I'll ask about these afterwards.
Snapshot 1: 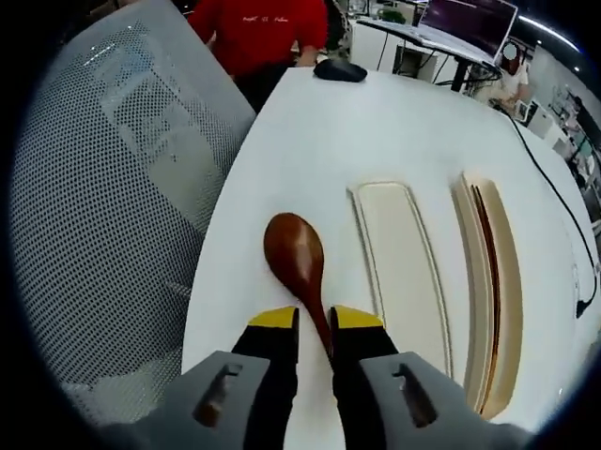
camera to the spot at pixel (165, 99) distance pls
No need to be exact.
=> About 12 cm.
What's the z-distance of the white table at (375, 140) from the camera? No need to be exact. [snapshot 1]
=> About 20 cm.
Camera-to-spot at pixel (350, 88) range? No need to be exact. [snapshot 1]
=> About 28 cm.
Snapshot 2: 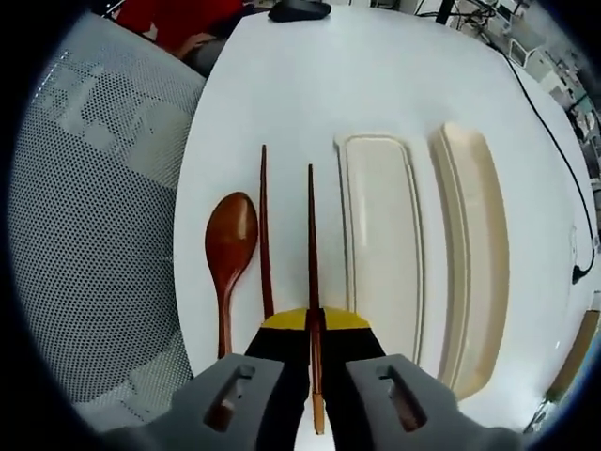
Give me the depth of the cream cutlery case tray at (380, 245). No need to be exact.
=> About 13 cm.
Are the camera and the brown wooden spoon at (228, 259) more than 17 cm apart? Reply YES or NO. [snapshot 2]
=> NO.
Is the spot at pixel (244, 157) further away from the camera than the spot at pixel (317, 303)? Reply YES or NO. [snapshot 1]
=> YES.
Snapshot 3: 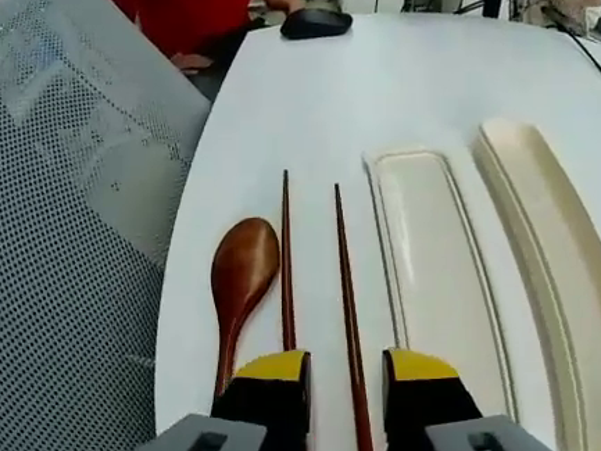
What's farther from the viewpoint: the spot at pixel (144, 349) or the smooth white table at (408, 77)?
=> The smooth white table at (408, 77).
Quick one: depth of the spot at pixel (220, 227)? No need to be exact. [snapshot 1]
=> About 16 cm.
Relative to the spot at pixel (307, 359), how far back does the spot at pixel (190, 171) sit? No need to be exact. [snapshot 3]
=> About 13 cm.
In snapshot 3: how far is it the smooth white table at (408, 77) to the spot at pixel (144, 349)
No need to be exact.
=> About 33 cm.
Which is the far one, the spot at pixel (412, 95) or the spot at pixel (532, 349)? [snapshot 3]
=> The spot at pixel (412, 95).
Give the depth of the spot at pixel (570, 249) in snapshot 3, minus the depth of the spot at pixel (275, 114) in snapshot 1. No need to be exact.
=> -12 cm.
